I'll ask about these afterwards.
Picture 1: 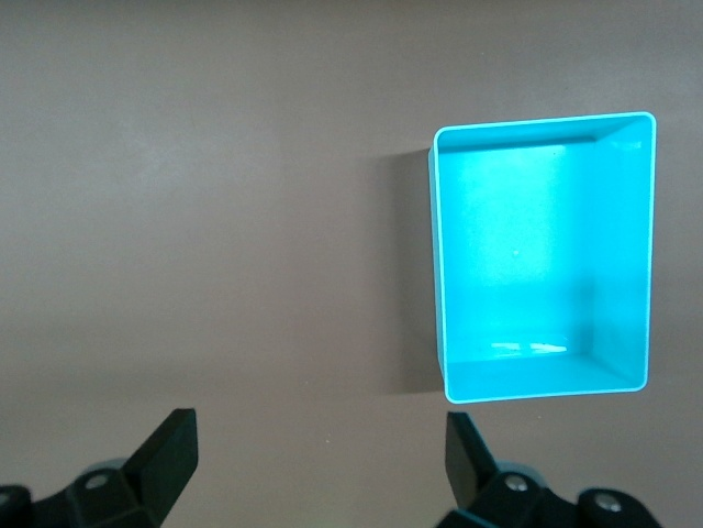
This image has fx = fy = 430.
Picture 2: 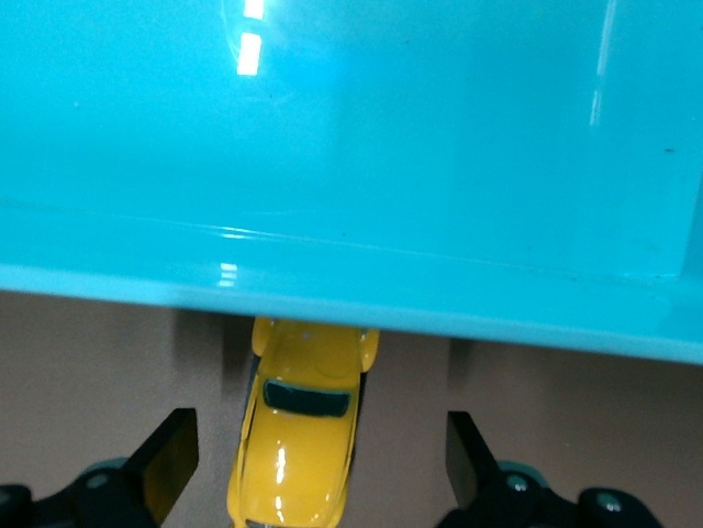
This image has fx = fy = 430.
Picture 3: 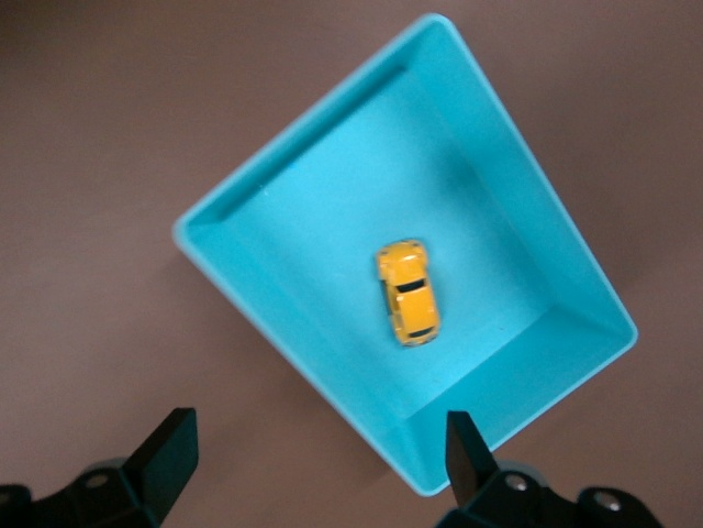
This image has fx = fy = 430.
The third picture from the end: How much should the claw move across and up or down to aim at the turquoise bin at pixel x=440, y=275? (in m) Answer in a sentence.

In its own frame, the gripper should go toward the turquoise bin at pixel x=440, y=275 by 0.114 m right and 0.010 m up.

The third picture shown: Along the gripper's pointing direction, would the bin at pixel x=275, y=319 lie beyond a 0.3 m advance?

nope

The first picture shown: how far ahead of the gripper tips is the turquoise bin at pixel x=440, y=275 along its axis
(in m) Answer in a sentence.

Ignoring sideways offset, the turquoise bin at pixel x=440, y=275 is ahead of the fingertips along the gripper's axis by 0.335 m.

